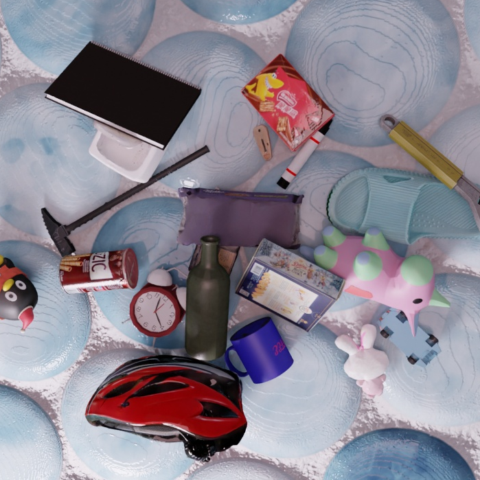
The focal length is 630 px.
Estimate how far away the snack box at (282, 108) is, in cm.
101.4
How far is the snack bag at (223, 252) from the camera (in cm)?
107.8
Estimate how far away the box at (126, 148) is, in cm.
101.5
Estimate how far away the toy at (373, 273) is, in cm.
100.7
